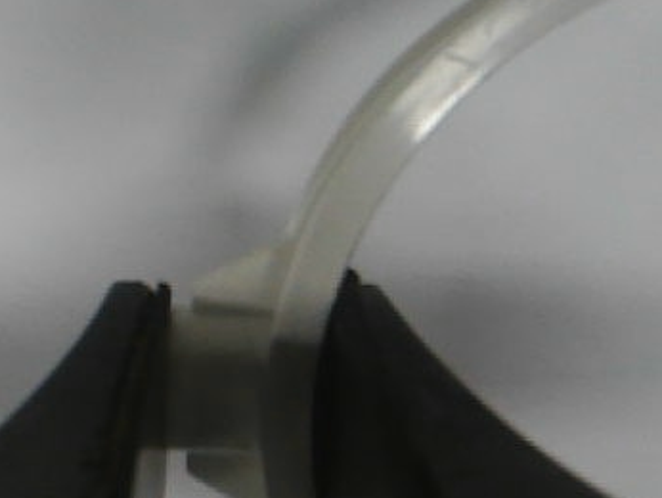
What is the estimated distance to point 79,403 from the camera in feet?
0.30

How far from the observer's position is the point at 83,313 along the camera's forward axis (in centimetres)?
18.3

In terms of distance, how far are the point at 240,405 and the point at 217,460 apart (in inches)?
0.39

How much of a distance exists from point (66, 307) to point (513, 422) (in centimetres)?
9.6

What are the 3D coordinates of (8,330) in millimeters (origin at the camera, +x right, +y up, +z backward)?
(-62, -16, -180)

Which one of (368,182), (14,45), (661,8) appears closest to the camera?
(368,182)

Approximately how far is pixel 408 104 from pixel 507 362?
106mm

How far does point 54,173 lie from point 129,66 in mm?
25

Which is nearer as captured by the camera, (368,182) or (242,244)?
(368,182)

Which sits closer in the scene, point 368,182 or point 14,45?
point 368,182

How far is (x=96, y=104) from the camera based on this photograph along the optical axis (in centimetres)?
17.6

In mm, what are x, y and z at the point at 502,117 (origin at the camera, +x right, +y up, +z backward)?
(35, 27, -195)

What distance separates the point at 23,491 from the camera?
0.07 m

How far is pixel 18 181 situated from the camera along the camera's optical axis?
0.574 ft

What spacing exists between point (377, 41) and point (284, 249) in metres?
0.08

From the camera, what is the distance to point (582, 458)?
0.21 m

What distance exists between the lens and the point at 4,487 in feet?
0.25

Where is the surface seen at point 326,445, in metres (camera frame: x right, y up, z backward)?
(-0.001, -0.023, -0.118)

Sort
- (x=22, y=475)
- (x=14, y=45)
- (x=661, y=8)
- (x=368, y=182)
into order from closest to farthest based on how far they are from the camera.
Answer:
(x=22, y=475), (x=368, y=182), (x=14, y=45), (x=661, y=8)

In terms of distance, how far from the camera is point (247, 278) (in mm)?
122

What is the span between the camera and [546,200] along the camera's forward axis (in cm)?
20.0

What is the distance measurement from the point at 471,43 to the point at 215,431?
59mm

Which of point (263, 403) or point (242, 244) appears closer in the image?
point (263, 403)
